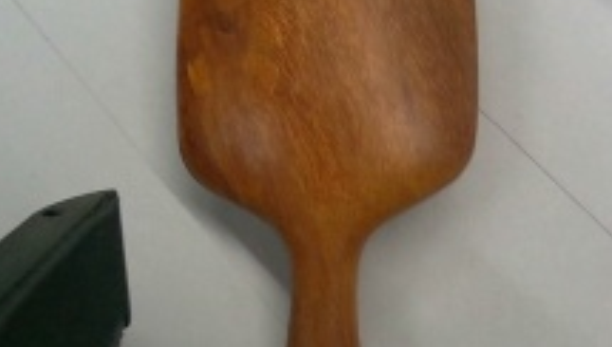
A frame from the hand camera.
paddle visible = yes
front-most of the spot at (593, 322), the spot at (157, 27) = the spot at (593, 322)
